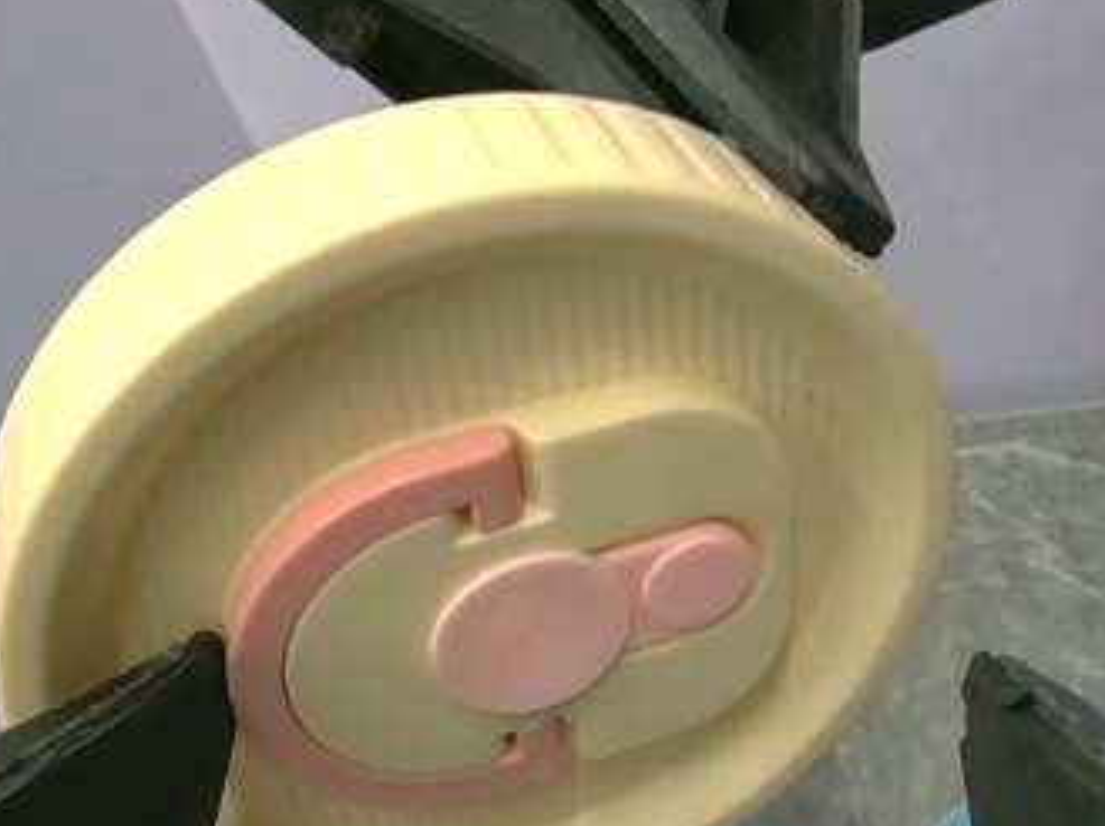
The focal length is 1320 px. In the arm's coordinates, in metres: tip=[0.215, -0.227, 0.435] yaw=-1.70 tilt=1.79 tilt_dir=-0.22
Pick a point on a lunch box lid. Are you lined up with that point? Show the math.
Lunch box lid: at (485, 653)
Where the gripper would land if lowered straight down: (594, 681)
Error right in the picture ≈ -0.010 m
Error up in the picture ≈ 0.003 m
Picture right, in the arm's axes = (cos(yaw), sin(yaw)) = (cos(-1.70), sin(-1.70)) = (-0.129, -0.992)
Picture up, in the arm's axes = (-sin(yaw), cos(yaw)) = (0.992, -0.129)
Move = error right * picture right + error up * picture up = -0.010 * (-0.129, -0.992) + 0.003 * (0.992, -0.129) = (0.004, 0.010) m
New position = tip + move = (0.215, -0.227) + (0.004, 0.010) = (0.219, -0.217) m
Length of the move = sqrt(0.004^2 + 0.010^2) = 0.011 m
Lined up (within 0.02 m)? 0.011 < 0.02, so yes
